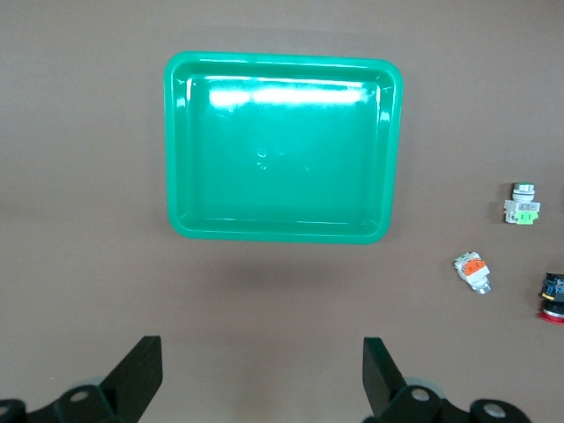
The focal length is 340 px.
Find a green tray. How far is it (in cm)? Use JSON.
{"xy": [283, 141], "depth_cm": 51.3}
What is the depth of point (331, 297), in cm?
56.5
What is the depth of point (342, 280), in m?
0.560
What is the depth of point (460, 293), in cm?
56.8
